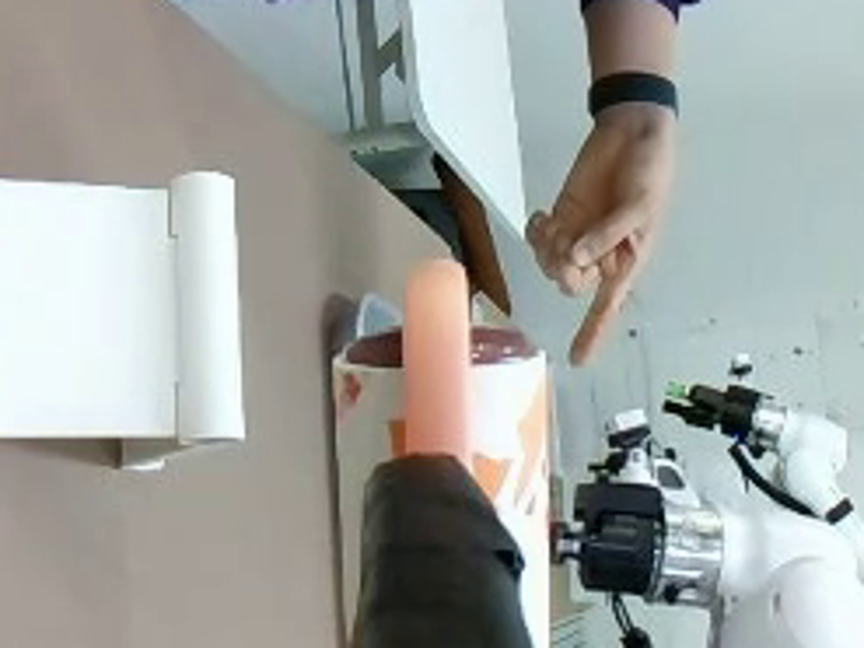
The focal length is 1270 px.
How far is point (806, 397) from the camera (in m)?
3.719
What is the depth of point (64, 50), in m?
0.562
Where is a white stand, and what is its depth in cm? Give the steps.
Location: (96, 295)
Endpoints: (94, 186), (101, 439)
Size in the image = sqrt((101 - 94)^2 + (439 - 186)^2) = 253 px
Actual size: about 10.0 cm
Depth = focal length * actual size / size in the image = 1270 * 10.0 / 253 = 50.2 cm
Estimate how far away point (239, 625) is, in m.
0.699
